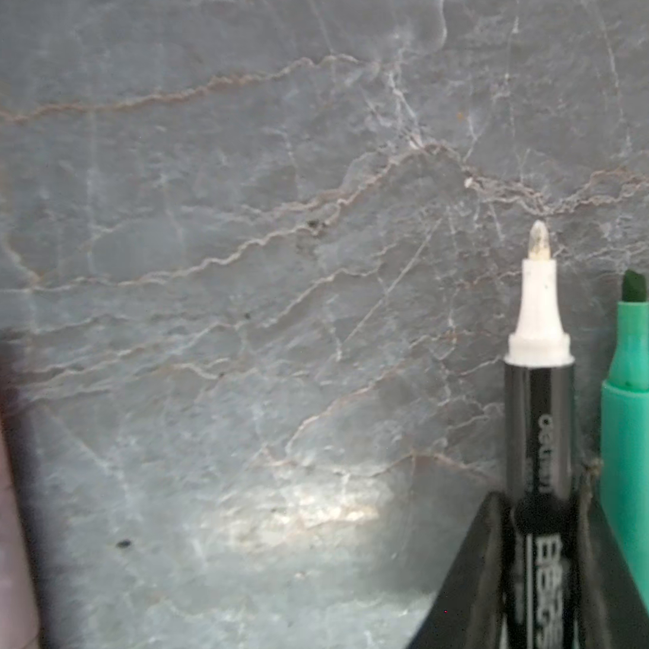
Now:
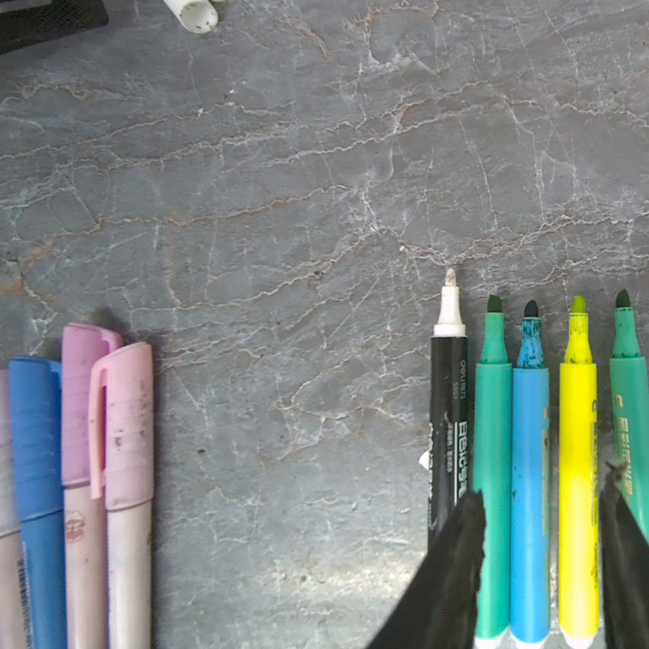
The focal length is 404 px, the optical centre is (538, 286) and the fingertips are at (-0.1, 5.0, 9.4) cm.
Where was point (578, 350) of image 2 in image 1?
out of view
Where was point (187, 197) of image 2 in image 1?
[17, 59]
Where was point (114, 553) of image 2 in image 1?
out of view
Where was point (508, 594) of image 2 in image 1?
out of view
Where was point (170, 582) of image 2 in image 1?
out of view
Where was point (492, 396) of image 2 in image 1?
[634, 445]
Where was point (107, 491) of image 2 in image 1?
out of view
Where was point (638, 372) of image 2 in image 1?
out of view
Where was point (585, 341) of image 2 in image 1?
out of view
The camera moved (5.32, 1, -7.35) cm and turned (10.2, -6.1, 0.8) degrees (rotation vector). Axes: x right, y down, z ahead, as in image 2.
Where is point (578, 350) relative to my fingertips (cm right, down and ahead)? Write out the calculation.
Same point in image 1: out of view, so can't triangulate
Estimated depth: about 16.2 cm
Right of the camera: about 1.6 cm
Down from the camera: about 2.4 cm
From the fingertips = (right, down, depth) - fingertips = (1.6, 2.4, 16.2) - (-0.1, 5.0, 9.4) = (1.7, -2.6, 6.8) cm
Between the fingers? no
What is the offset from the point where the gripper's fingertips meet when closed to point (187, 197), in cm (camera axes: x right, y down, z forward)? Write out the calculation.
Same point in image 1: (17, 59)
Lens distortion: small
With the camera's turn undone = (17, 59) rotated by (-10.2, 6.1, -0.8) degrees = (146, 170)
Shift in x = 146 - 187 = -41 px
Pixels from centre = 146 - 538 = -392 px
Depth = (focal length * move right - pixels from centre * move ahead) / shift = (404 * 5.32 - (-392) * (-7.35)) / (-41) = (2149.28 - 2881.2) / (-41) = -731.92 / (-41) = 17.9 cm
Right of the camera: about -15.7 cm
Down from the camera: about -3.7 cm
From the fingertips = (right, down, depth) - fingertips = (-15.7, -3.7, 17.9) - (-0.1, 5.0, 9.4) = (-15.6, -8.7, 8.5) cm
Between the fingers? no
